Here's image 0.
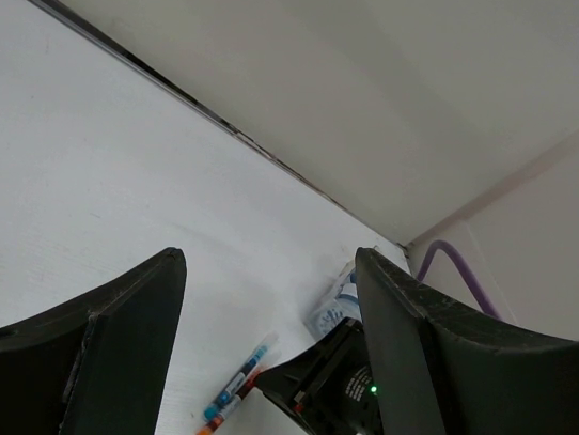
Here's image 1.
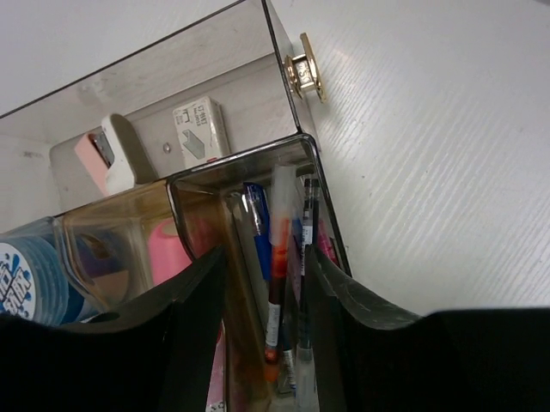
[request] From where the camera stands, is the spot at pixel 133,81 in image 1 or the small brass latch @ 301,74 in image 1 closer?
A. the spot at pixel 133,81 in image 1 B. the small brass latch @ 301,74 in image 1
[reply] B
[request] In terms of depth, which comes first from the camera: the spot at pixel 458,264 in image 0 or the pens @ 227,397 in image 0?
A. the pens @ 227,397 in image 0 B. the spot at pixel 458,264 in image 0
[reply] A
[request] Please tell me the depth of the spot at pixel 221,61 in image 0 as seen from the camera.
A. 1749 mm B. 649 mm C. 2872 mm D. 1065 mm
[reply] B
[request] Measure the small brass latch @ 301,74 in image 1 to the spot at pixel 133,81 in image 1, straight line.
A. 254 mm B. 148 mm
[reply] B
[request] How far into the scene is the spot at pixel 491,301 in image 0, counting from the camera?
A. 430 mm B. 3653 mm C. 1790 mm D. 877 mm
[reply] D
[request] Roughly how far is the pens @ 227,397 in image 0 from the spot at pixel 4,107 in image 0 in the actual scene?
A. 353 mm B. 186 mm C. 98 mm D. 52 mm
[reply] A
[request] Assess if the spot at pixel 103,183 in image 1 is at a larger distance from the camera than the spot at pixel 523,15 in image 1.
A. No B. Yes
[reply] B
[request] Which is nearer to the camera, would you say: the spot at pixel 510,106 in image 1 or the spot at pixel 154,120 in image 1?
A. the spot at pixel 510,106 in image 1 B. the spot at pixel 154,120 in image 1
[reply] A
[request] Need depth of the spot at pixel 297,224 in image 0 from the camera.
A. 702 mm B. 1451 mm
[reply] A
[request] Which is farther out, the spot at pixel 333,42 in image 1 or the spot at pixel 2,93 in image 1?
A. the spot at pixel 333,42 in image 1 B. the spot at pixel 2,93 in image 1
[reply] B
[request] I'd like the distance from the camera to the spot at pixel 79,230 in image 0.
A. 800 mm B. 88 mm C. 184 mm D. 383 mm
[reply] D
